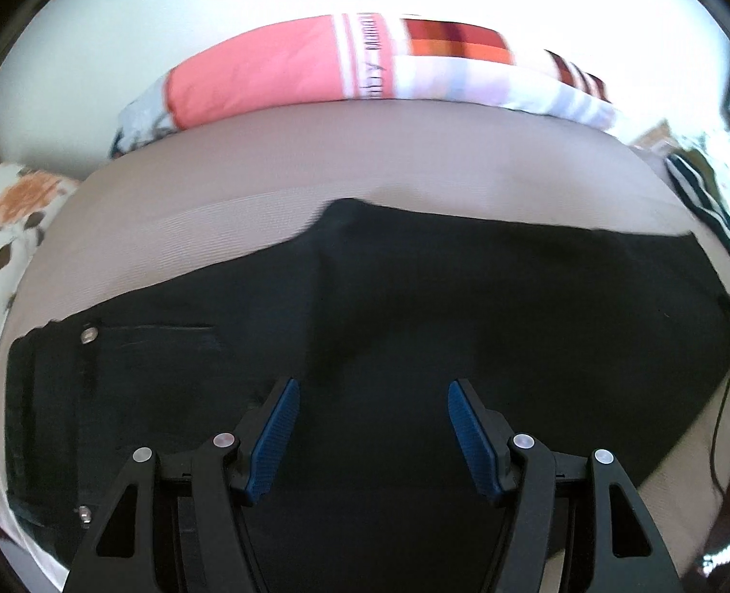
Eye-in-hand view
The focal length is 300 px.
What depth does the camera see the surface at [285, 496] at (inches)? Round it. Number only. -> 5
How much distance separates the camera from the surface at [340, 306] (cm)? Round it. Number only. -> 18
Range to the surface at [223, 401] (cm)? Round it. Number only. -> 15
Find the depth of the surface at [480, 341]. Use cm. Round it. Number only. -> 17
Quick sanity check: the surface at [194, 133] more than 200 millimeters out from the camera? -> Yes
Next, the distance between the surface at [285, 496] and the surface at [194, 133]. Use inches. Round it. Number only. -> 20
